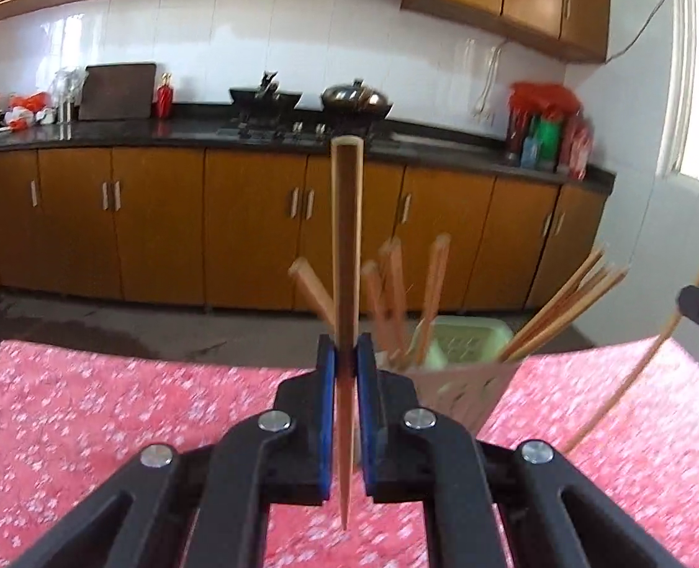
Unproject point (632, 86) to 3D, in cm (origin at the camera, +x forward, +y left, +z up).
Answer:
(133.2, -144.1, 95.5)

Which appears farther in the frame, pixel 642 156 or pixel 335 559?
pixel 642 156

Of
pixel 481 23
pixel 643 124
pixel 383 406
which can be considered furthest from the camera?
pixel 481 23

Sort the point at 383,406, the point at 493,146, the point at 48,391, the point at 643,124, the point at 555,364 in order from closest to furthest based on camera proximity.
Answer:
the point at 383,406 → the point at 48,391 → the point at 555,364 → the point at 643,124 → the point at 493,146

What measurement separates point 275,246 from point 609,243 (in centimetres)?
163.0

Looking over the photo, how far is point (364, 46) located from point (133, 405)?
183.0cm

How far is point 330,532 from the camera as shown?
27.3cm

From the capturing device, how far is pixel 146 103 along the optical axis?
4.875ft

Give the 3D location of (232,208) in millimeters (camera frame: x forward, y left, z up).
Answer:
(1341, 432, 275)

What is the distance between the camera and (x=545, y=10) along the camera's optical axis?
4.262 feet

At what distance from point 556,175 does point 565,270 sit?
1.699 ft

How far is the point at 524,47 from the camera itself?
170.9 cm

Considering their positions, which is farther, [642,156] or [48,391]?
[642,156]

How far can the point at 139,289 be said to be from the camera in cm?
142.6

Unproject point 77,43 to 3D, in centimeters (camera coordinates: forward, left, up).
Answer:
(130.1, 142.1, 121.1)

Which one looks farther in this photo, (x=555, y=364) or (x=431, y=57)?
(x=431, y=57)

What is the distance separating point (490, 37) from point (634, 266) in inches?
55.79

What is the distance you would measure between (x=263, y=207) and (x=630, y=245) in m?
1.694

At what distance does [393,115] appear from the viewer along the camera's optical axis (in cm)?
179.8

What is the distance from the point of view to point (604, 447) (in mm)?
371

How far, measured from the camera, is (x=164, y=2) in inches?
51.89

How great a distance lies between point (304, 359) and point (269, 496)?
1.378 m

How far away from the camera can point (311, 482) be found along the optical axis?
0.069m
